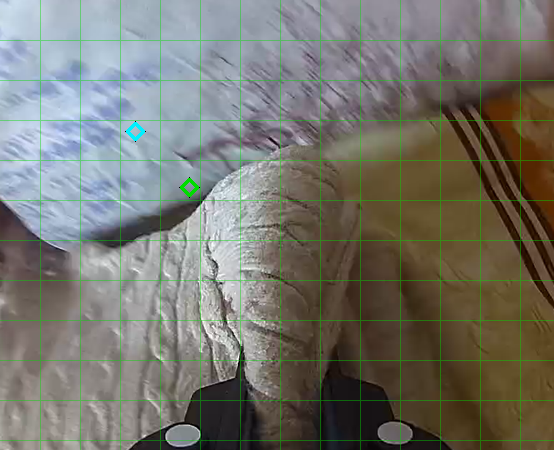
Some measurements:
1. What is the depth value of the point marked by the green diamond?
21.7 cm.
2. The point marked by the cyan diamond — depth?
18.0 cm.
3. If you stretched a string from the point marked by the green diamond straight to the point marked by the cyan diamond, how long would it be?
4.5 cm.
